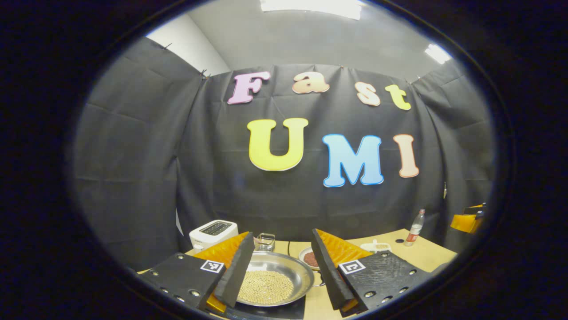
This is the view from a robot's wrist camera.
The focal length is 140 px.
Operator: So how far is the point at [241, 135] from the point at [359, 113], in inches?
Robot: It comes to 31.4 inches.
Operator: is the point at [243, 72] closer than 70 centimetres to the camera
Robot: no
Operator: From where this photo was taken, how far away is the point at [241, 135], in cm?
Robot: Depth: 83.6 centimetres.
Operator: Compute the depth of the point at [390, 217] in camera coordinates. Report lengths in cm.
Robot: Maybe 67.0 centimetres.
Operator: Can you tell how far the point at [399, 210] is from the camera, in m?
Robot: That's 0.667 metres.
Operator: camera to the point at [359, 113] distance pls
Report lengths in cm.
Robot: Estimated at 81.3 centimetres.
